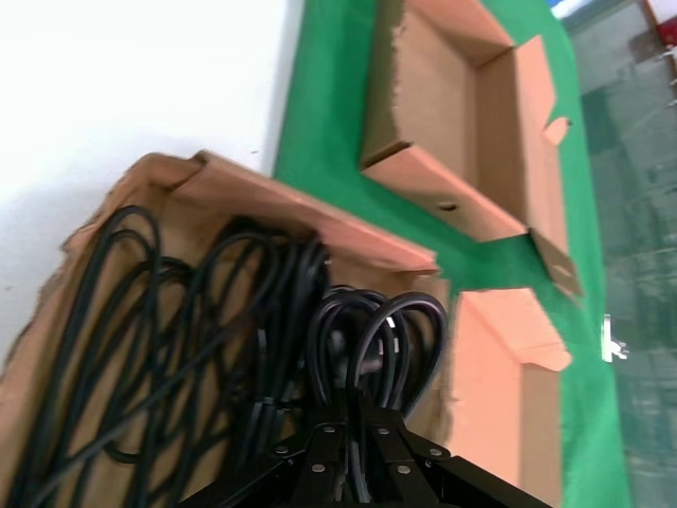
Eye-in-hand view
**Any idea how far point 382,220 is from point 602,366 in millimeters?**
roughly 416 millimeters

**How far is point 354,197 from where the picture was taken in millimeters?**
roughly 322 millimeters

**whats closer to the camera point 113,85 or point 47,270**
point 47,270

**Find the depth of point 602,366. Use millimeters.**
roughly 545 millimeters

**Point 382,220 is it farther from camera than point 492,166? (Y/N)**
N

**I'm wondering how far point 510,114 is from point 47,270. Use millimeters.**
roughly 446 millimeters

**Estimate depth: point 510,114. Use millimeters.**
roughly 452 millimeters

